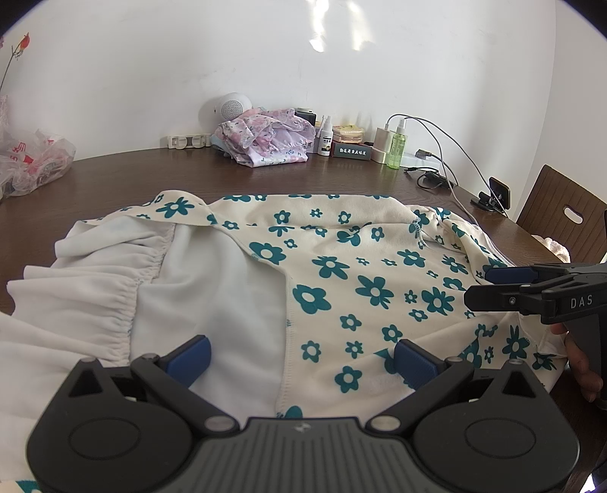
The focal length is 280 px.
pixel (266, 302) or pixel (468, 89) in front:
pixel (266, 302)
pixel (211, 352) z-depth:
146 millimeters
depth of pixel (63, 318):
137 millimeters
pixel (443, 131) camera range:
754 millimeters
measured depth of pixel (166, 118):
536 millimeters
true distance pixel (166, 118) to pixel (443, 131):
818 millimeters
